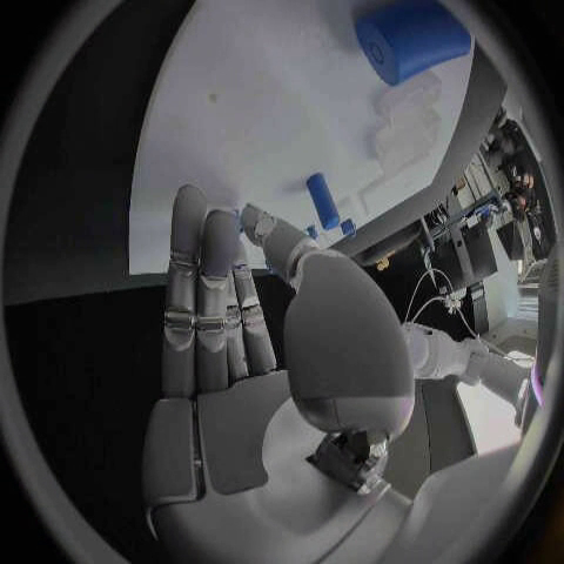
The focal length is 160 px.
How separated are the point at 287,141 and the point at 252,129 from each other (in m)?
0.028

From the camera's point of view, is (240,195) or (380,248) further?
(380,248)

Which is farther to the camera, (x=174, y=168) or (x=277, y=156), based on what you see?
(x=277, y=156)

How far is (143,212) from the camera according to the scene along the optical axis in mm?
85

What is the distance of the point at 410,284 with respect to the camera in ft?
7.480

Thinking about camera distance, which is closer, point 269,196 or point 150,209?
point 150,209

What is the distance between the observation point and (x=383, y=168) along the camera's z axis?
0.146 meters

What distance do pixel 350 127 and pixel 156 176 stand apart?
137mm

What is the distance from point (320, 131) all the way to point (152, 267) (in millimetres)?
204

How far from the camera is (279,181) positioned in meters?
0.125

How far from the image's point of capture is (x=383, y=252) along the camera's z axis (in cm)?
126.4

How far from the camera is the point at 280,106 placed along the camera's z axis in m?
0.068

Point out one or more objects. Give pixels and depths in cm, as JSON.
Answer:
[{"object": "recess peg", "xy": [321, 199], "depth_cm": 11.5}]

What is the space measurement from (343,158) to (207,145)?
0.115m

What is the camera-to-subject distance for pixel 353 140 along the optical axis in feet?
0.339

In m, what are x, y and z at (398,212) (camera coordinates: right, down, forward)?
(0.317, -0.144, 0.326)

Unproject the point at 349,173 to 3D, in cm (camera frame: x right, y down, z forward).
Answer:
(7.7, -9.2, 14.3)

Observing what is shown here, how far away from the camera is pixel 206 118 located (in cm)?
5.7
